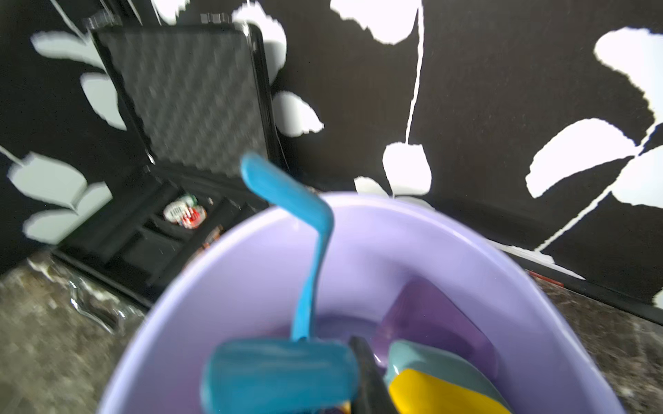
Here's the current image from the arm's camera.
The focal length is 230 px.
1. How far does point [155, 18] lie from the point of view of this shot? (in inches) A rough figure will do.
Roughly 16 inches.
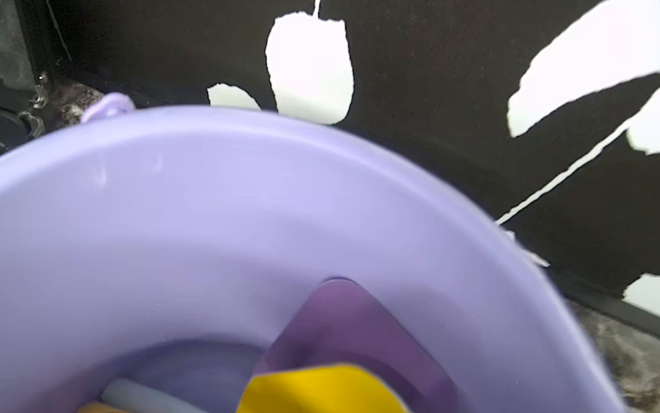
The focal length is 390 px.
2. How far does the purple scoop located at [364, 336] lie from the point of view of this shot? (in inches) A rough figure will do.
Roughly 6 inches.
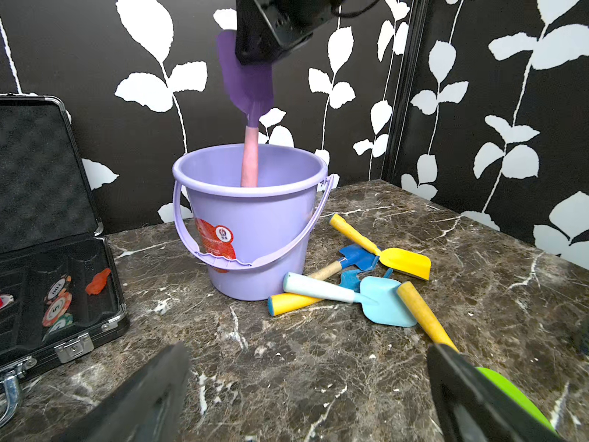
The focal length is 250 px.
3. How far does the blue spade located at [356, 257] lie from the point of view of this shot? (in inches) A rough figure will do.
Roughly 18 inches.
